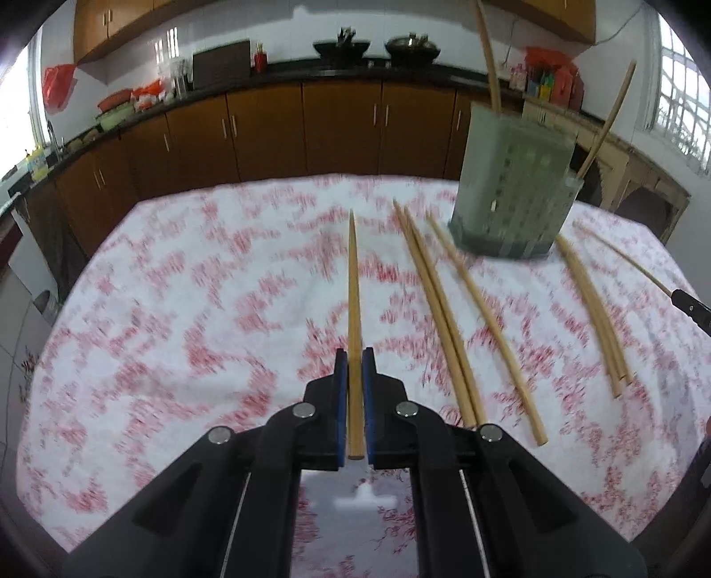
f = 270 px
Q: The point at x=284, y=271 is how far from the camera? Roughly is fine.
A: 24 cm
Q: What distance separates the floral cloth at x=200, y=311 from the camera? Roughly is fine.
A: 21 cm
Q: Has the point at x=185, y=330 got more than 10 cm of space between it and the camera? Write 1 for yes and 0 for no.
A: 1
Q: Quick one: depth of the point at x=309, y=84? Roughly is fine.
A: 100 cm
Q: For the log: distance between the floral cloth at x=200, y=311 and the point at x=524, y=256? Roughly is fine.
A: 33 cm
